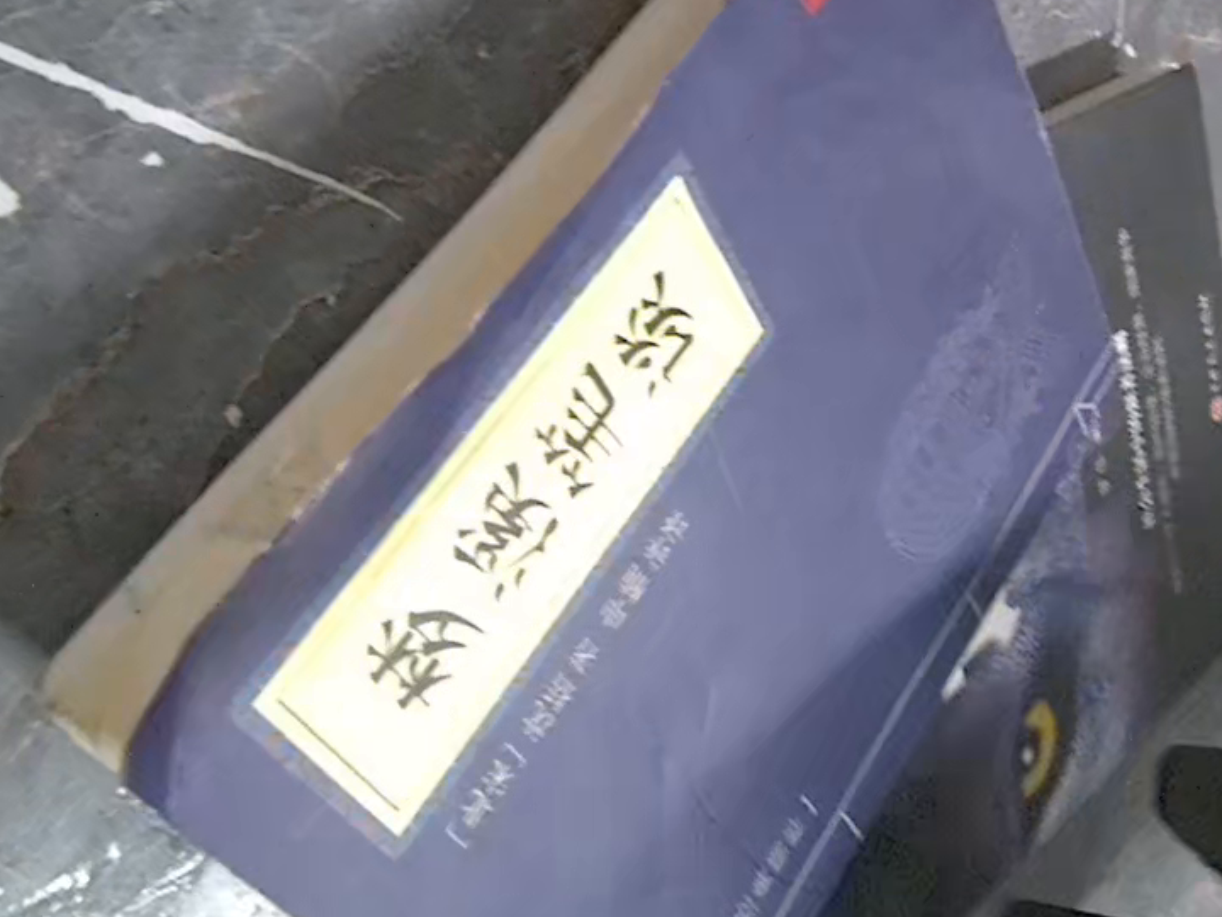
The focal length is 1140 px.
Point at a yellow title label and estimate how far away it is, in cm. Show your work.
Location: (459, 596)
Opposite edges: (324, 772), (724, 259)
Apparent size = sqrt((724 - 324)^2 + (772 - 259)^2) = 651 px
True size ≈ 9.0 cm
Distance = focal length * true size / apparent size = 1140 * 9.0 / 651 = 15.8 cm
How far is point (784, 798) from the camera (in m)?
0.20
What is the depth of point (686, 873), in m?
0.19
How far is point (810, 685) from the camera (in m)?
0.20
